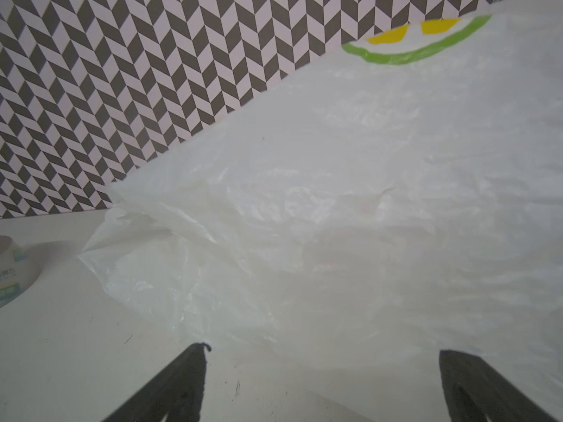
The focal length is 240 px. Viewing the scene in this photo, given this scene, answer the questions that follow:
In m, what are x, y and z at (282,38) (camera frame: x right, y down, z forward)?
(0.005, -0.242, 0.363)

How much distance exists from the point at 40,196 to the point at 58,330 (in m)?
0.370

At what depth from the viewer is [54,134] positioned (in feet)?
1.491

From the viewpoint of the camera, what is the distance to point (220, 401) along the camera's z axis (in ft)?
0.610

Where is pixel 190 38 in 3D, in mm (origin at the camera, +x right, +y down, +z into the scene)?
(-132, -238, 373)

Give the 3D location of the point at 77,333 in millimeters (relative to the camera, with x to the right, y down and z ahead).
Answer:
(-205, 117, 260)

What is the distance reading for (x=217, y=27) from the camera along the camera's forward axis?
363 millimetres

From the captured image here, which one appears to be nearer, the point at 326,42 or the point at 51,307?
the point at 51,307

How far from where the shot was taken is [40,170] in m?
0.489

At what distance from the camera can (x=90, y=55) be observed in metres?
0.391

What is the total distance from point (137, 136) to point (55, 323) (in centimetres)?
29.3

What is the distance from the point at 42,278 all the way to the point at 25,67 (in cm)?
29.7

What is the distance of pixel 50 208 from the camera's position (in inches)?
20.86

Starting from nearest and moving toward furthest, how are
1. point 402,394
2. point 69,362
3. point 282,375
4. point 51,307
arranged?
point 402,394, point 282,375, point 69,362, point 51,307

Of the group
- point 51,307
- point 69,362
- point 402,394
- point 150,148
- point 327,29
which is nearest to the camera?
point 402,394

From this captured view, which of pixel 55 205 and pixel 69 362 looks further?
pixel 55 205

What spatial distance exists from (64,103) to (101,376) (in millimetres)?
411

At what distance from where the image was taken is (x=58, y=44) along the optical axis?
387 millimetres

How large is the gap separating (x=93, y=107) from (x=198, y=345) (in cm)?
48.3

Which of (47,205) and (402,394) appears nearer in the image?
(402,394)

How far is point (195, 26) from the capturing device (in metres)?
0.365

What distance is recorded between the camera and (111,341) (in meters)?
0.245

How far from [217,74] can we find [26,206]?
468mm
